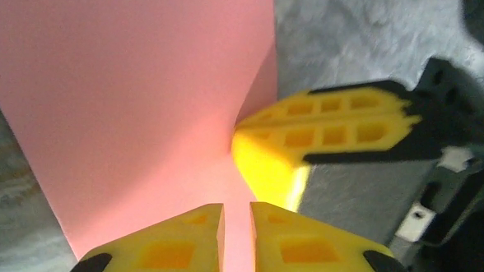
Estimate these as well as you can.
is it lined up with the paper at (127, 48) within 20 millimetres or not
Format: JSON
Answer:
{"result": false}
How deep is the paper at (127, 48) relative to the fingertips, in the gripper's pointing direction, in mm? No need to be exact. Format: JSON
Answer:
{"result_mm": 18}
